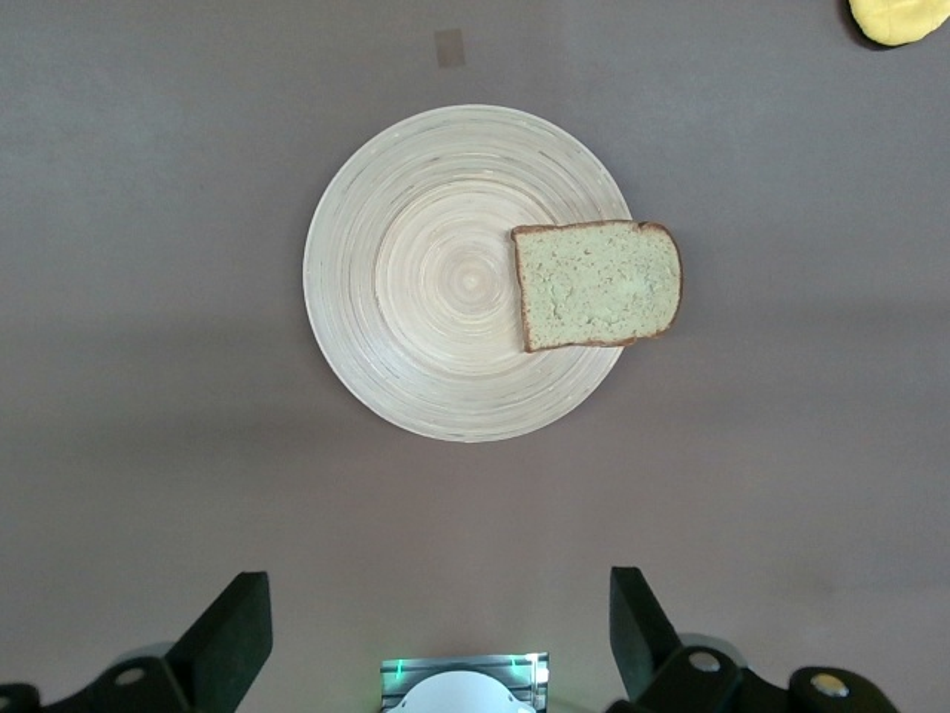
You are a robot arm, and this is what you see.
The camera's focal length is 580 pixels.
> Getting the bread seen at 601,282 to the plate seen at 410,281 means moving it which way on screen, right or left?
left
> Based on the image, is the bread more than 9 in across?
nope
